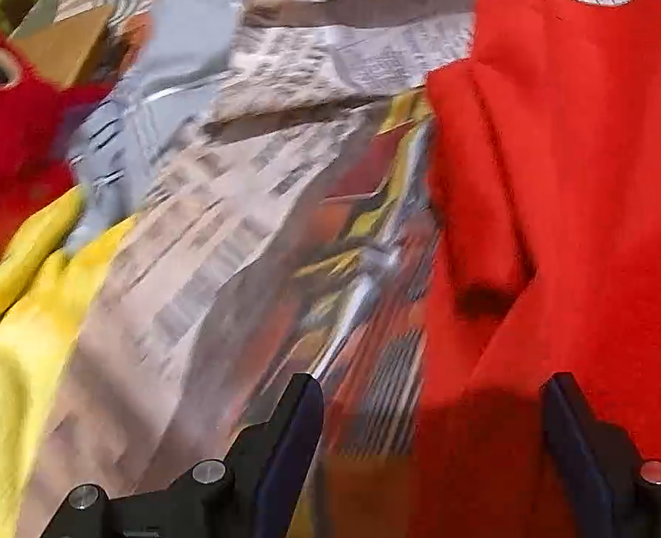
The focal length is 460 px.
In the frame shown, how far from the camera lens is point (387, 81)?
22.7 centimetres

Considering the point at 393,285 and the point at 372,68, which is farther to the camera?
the point at 372,68

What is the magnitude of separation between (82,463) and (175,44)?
8.24 inches

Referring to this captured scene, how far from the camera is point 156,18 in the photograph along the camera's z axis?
22.9cm

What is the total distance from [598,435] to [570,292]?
4.9cm

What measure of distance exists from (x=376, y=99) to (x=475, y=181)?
117 mm

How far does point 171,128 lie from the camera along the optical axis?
0.708 ft

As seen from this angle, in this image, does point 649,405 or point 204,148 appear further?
point 204,148

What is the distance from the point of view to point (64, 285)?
179mm

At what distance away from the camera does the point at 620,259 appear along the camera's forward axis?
0.115 meters

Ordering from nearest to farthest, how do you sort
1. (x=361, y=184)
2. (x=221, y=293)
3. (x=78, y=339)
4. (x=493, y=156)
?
(x=493, y=156) < (x=78, y=339) < (x=221, y=293) < (x=361, y=184)

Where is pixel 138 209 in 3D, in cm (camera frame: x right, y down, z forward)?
(-9.2, -2.7, 20.2)

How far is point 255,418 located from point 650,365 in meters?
0.133

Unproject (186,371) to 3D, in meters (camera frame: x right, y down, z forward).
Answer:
(-0.056, 0.038, 0.164)

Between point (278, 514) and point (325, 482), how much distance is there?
0.222ft

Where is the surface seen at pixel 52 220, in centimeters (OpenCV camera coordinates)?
(-15.6, -2.6, 21.7)

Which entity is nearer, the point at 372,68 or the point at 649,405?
the point at 649,405

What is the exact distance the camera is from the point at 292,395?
105mm

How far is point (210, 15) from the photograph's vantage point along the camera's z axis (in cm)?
21.9

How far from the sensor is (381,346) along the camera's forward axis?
0.163 m

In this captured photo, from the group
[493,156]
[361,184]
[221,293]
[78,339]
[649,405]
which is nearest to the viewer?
[649,405]

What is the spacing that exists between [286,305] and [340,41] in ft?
0.476

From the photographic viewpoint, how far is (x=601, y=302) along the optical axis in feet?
0.369
